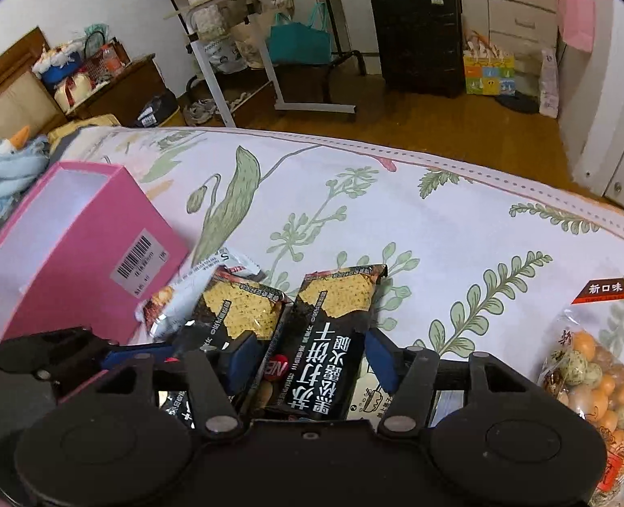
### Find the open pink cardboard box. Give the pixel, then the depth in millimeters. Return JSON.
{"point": [92, 247], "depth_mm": 183}

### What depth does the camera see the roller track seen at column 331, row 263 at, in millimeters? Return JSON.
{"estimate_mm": null}

